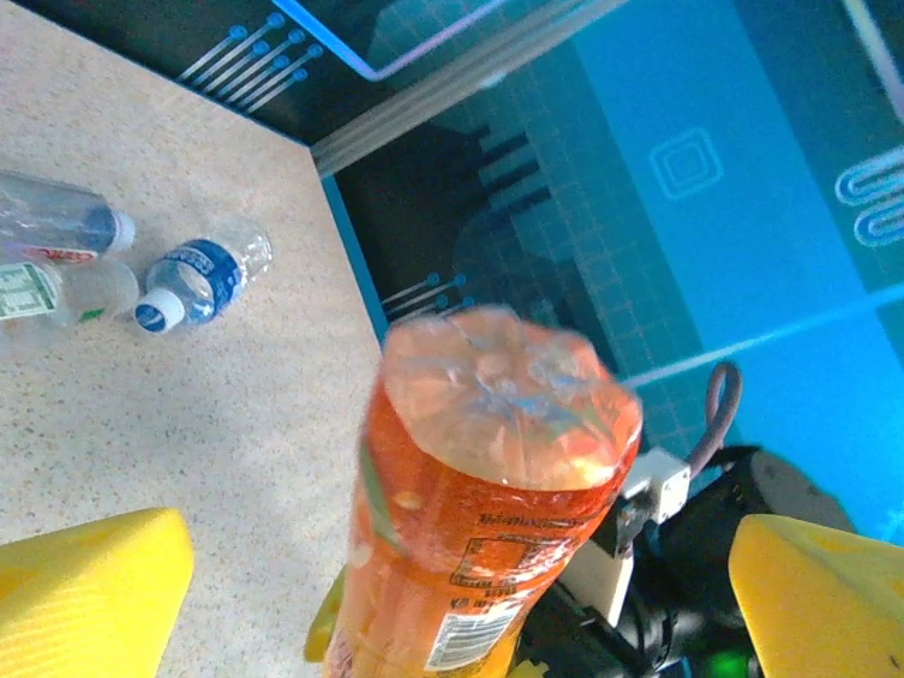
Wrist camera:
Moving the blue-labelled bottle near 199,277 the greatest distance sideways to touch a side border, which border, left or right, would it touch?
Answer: right
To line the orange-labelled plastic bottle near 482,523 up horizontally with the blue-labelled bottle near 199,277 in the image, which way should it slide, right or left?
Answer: left
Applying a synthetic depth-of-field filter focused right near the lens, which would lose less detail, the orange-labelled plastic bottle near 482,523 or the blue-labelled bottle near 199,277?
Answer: the orange-labelled plastic bottle
